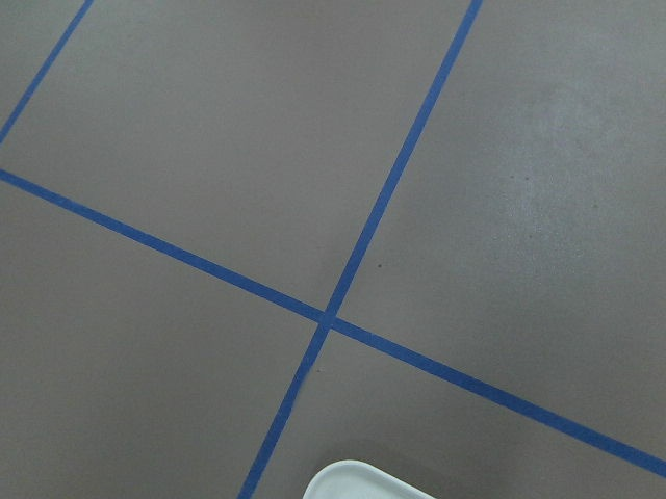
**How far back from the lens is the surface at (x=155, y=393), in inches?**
15.2 inches

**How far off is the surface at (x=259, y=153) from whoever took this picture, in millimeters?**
437 millimeters

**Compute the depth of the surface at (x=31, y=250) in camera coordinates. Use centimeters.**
44.5 centimeters

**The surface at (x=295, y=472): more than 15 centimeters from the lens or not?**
Yes

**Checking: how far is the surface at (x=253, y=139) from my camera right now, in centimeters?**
44.2 centimeters

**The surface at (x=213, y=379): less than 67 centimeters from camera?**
Yes

